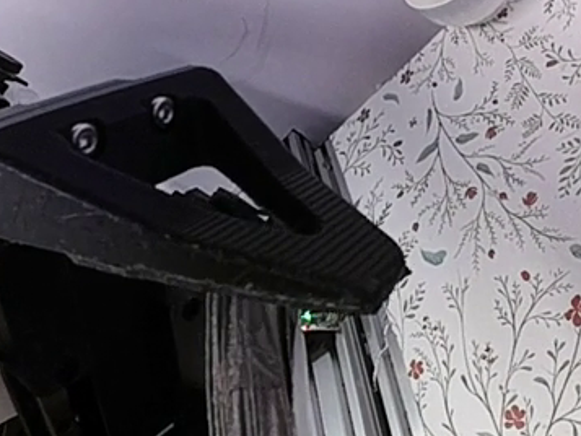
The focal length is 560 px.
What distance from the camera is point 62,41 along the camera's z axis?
0.575 m

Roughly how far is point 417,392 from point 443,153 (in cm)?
20.8

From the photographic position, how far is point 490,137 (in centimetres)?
43.6

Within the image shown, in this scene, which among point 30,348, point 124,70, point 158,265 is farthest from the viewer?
point 124,70

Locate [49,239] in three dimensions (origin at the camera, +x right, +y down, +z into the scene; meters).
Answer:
(-0.045, 0.004, 0.097)

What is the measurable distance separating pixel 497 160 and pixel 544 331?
15.2 centimetres

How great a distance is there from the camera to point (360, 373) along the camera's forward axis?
42.8cm

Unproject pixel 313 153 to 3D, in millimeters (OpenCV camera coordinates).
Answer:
(27, -76, 656)

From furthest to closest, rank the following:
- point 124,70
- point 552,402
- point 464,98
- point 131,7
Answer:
1. point 124,70
2. point 131,7
3. point 464,98
4. point 552,402

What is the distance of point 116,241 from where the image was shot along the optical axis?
3.61 inches

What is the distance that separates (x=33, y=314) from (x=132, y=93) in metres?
0.058

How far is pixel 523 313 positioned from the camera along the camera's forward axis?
1.124 ft

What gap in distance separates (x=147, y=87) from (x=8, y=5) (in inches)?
21.39

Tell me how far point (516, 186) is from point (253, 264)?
35.6cm

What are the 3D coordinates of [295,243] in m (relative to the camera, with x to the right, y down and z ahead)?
(0.001, 0.004, 0.090)

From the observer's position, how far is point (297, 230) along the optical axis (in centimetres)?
10.3

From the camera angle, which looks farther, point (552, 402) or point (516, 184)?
point (516, 184)

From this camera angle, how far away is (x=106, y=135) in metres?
0.110

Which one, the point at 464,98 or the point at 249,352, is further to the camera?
the point at 464,98

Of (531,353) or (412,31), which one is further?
(412,31)

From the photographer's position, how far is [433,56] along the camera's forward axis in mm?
545

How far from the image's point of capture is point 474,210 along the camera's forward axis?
0.417 meters

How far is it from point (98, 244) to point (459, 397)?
318mm
